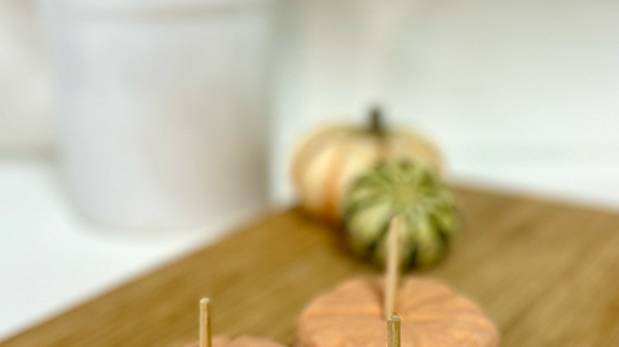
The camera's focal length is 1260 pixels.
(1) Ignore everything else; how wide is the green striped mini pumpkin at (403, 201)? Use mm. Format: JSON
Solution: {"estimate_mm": 60}
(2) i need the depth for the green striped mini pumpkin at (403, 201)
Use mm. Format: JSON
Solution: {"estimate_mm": 671}
